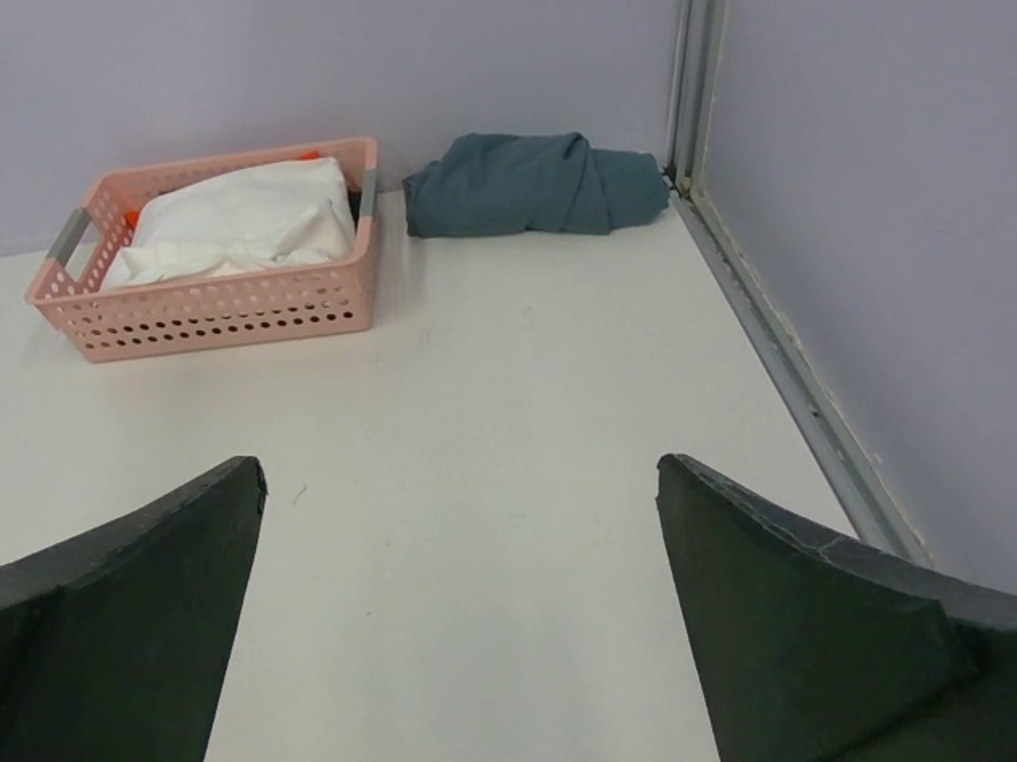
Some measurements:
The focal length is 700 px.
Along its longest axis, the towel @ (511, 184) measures 26 cm.
